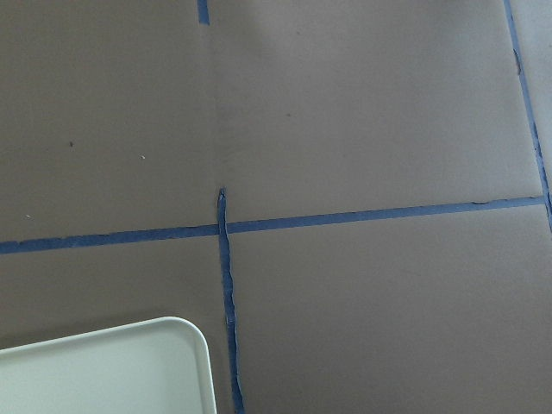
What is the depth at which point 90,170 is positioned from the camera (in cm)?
35.1

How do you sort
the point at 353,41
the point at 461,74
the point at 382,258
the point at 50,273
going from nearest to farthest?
the point at 50,273, the point at 382,258, the point at 353,41, the point at 461,74

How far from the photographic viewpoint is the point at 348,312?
0.399 m

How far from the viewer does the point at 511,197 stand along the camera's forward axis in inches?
18.79

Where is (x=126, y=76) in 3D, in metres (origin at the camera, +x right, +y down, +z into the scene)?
(-0.139, -0.123, 0.371)

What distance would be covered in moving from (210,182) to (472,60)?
359 millimetres

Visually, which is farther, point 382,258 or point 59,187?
point 382,258

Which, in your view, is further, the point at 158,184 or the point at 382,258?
the point at 382,258

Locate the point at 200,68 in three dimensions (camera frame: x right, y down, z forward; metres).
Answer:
(-0.074, -0.138, 0.392)

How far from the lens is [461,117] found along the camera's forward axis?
473mm

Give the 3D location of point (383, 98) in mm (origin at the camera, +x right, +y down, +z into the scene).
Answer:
(119, -123, 447)

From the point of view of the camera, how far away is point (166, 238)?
36.0cm

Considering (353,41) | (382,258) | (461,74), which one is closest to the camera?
(382,258)

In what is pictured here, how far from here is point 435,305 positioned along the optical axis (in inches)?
16.83

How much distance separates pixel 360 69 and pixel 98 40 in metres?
0.268

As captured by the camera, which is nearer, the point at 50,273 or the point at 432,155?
the point at 50,273

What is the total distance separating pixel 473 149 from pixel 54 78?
1.466ft

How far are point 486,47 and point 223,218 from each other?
39.7 centimetres

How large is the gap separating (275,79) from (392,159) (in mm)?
152

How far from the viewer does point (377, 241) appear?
419 mm

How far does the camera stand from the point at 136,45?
378 mm

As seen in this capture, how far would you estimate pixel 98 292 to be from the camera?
338mm

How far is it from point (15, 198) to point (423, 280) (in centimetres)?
39.4
